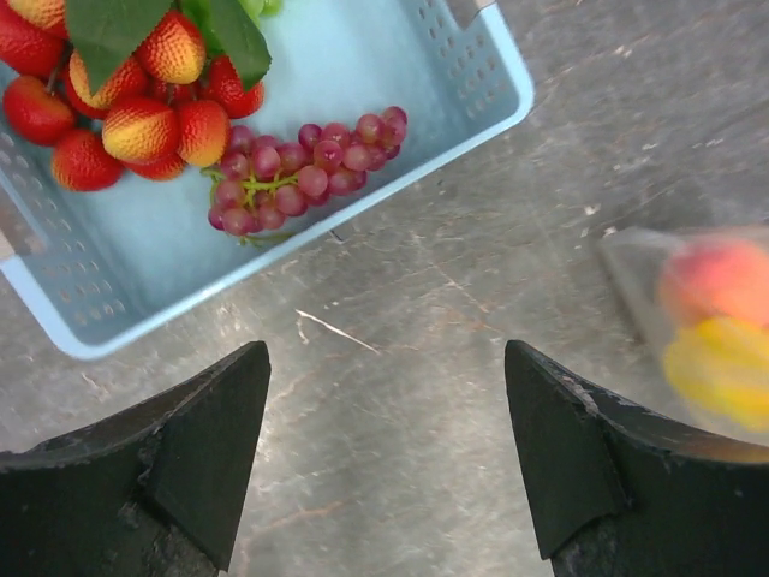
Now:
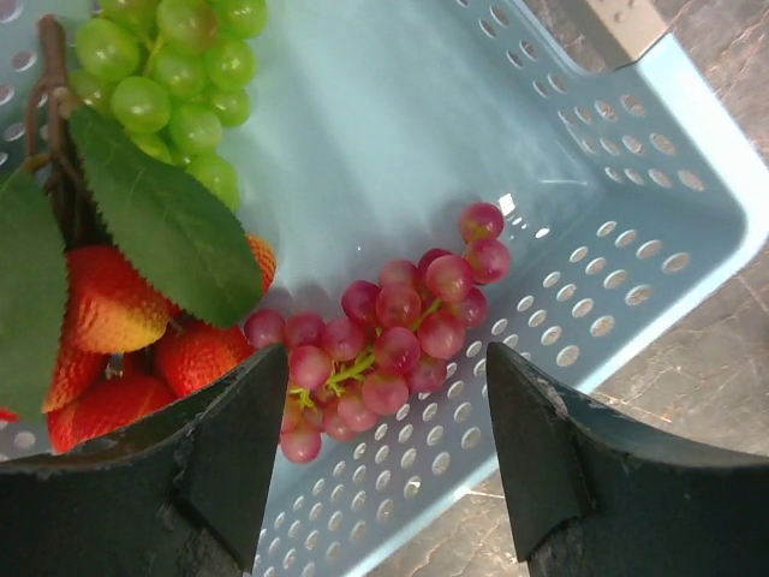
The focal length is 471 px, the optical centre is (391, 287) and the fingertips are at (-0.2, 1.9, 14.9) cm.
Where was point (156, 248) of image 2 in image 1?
[228, 25]
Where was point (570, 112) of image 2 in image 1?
[453, 66]
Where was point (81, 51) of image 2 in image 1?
out of view
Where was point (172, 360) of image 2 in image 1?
[187, 108]
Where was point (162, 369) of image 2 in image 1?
[179, 108]
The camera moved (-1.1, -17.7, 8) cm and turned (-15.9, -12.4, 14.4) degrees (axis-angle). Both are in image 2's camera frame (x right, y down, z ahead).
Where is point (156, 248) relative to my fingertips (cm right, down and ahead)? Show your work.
Match in image 1: (228, 25)
Lens distortion: small
With the camera's turn undone = (228, 25) rotated by (15.9, 12.4, -14.4) degrees = (230, -105)
Shift in y = -105 - 248 = -353 px
Pixels from centre = -105 - 287 = -392 px
Depth = (focal length * move down - pixels from centre * move ahead) / shift = (471 * (-17.7) - (-392) * 8) / (-353) = (-8336.7 - (-3136)) / (-353) = -5200.7 / (-353) = 14.7 cm
Right of the camera = (x - centre x) * depth / focal length = (156 - 391) * 14.7 / 471 = -7.3 cm
Down from the camera = (y - centre y) * depth / focal length = (248 - 287) * 14.7 / 471 = -1.2 cm
Offset = (right, down, depth) - fingertips = (-7.3, -1.2, 14.7) - (-0.2, 1.9, 14.9) = (-7.1, -3.1, -0.2) cm
Between the fingers? no
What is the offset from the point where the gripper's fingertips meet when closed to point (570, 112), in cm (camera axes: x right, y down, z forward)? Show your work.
Match in image 1: (453, 66)
Lens distortion: small
With the camera's turn undone = (453, 66) rotated by (15.9, 12.4, -14.4) degrees = (493, -165)
Shift in y = -165 - 112 = -277 px
Pixels from centre = -165 - 287 = -452 px
Depth = (focal length * move down - pixels from centre * move ahead) / shift = (471 * (-17.7) - (-452) * 8) / (-277) = (-8336.7 - (-3616)) / (-277) = -4720.7 / (-277) = 17.0 cm
Right of the camera = (x - centre x) * depth / focal length = (570 - 391) * 17.0 / 471 = 6.5 cm
Down from the camera = (y - centre y) * depth / focal length = (112 - 287) * 17.0 / 471 = -6.3 cm
Offset = (right, down, depth) - fingertips = (6.5, -6.3, 17.0) - (-0.2, 1.9, 14.9) = (6.7, -8.2, 2.1) cm
Between the fingers? no
